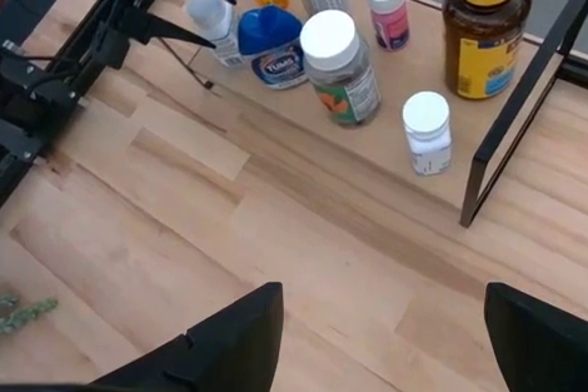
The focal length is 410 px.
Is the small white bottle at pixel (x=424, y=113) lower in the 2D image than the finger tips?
nope

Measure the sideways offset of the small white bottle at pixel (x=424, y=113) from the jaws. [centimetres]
5.2cm to the right

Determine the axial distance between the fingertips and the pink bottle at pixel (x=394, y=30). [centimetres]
38.2cm

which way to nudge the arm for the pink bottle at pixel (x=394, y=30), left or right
right

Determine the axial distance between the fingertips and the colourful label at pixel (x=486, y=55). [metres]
0.288m

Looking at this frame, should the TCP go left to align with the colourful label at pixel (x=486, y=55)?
nope

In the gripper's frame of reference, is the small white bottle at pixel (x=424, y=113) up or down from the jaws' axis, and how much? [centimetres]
2.5cm up

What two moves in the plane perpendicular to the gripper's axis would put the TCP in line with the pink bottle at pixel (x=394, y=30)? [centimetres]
3.6cm to the right; 10.0cm up

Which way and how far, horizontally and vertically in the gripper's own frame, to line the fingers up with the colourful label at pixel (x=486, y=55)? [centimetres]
10.7cm to the right; 7.1cm up

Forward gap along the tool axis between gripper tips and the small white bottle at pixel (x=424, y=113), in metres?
0.261m

